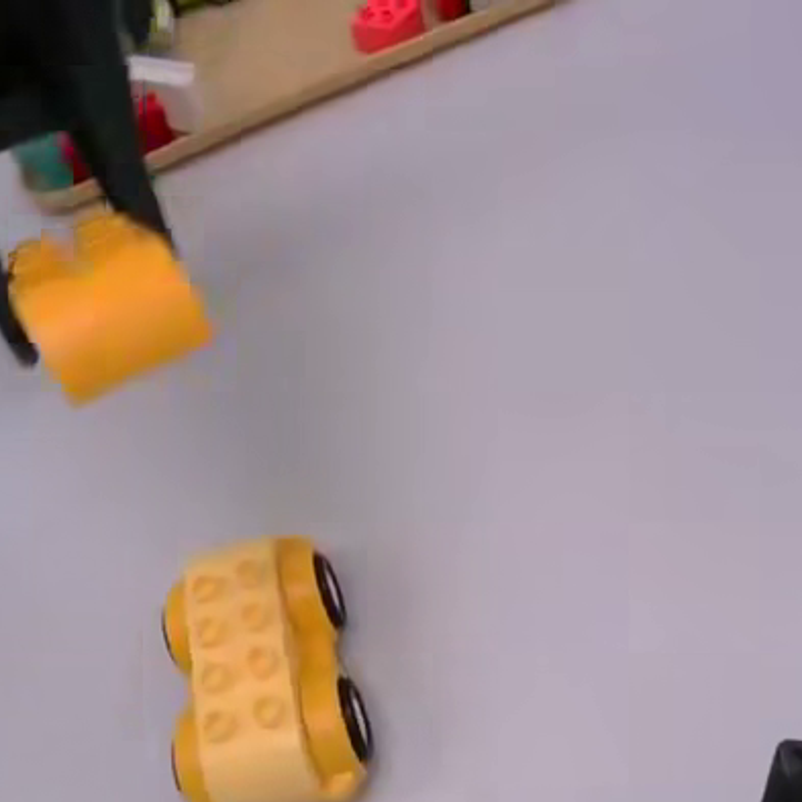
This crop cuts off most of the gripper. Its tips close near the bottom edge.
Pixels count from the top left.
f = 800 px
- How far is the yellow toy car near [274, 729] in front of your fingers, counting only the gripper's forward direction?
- 11.5 cm
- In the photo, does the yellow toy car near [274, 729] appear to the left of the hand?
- yes
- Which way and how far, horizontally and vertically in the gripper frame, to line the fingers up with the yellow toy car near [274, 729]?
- 3.0 cm left, 9.3 cm down
